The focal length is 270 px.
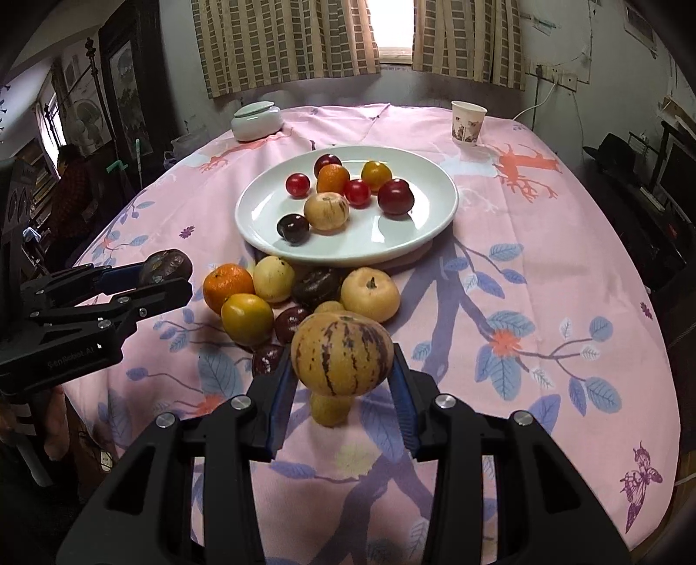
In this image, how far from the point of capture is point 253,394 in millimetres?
80

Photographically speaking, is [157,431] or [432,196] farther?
[432,196]

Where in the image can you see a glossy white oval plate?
[416,230]

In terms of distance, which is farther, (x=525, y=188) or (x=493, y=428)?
(x=525, y=188)

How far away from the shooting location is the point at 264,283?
8.28 inches

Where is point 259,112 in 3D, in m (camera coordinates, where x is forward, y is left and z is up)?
(0.540, 0.211, 0.428)

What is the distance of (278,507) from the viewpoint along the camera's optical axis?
0.343ft

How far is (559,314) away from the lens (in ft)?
0.589

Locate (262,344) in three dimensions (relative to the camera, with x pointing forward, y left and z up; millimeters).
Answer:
(197, 63, -47)

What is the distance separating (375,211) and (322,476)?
26.5 cm

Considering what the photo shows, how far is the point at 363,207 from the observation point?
0.304 metres

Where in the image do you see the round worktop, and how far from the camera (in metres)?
[543, 243], 0.239 metres

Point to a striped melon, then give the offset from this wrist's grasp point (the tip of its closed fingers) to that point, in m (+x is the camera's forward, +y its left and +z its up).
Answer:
[341,353], offset (-0.036, 0.002, 0.012)

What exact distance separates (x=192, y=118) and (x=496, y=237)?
183.5 cm

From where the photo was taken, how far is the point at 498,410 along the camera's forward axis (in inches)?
5.65

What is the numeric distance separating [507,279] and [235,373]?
0.249 metres

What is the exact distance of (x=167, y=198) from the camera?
41.8cm

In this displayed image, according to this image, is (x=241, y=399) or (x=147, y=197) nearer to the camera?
(x=241, y=399)

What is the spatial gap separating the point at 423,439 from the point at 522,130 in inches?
30.08

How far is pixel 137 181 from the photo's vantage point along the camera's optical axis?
1.345 meters
